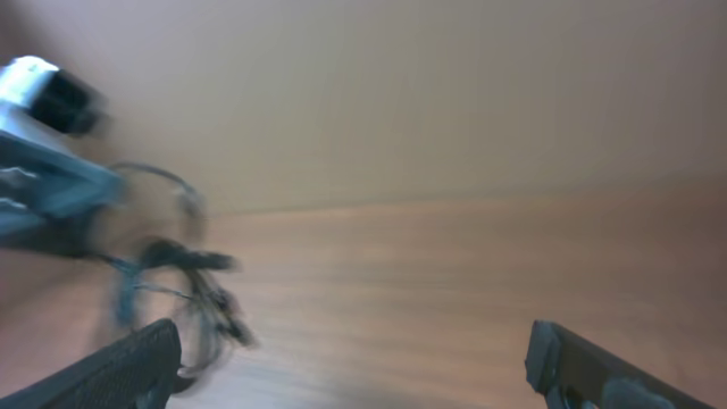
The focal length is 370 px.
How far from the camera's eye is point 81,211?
0.750 feet

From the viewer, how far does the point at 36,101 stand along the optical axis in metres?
0.26

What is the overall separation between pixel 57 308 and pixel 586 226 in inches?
36.15

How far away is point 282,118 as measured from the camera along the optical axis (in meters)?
0.73

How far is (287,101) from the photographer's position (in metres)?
0.70

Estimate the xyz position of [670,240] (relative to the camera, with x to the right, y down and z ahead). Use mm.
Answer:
(366, 43, 428)

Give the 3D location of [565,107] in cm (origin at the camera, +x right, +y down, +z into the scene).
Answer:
(30.2, -14.2, 53.8)

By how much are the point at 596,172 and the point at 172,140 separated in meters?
0.86

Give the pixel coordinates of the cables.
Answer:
[186,297]

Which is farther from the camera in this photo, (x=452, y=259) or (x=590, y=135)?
(x=590, y=135)

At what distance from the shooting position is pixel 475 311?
1.340 ft

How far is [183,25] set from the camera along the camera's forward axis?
70.7 centimetres

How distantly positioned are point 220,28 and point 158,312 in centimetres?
51.3

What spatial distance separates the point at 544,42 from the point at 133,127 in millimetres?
889

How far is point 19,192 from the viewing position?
22.7cm

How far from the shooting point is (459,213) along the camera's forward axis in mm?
616

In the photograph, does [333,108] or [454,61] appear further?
[333,108]

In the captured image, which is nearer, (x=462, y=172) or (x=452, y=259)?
(x=452, y=259)
